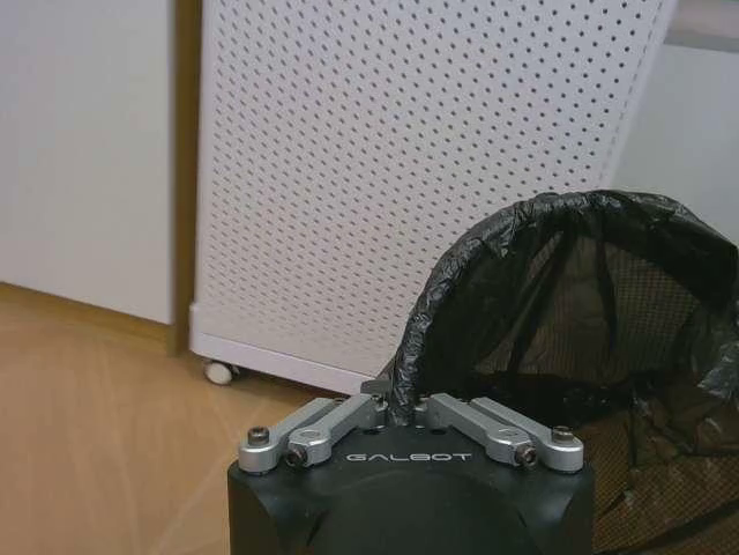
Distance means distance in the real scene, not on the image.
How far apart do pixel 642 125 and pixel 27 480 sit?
3.419 ft

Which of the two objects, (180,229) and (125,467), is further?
(180,229)

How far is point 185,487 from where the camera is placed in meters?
0.574

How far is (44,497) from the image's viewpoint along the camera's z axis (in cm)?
52.8

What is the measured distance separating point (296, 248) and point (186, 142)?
0.237m

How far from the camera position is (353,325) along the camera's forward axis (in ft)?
2.194

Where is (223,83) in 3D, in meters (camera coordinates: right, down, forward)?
(-0.193, -0.258, 0.592)

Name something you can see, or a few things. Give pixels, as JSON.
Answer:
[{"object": "black bag", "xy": [577, 312]}]

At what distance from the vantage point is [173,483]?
577mm

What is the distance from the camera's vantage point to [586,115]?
519 mm

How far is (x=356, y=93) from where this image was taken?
0.561m

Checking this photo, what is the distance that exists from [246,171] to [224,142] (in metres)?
0.048

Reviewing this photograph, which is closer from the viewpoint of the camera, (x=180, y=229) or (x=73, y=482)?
(x=73, y=482)

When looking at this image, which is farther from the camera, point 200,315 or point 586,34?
point 200,315

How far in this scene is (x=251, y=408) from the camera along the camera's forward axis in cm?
73.7

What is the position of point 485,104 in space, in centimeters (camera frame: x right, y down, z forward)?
(13.7, -20.9, 53.7)

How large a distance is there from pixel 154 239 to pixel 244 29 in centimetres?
34.5

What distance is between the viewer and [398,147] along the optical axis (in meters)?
0.572
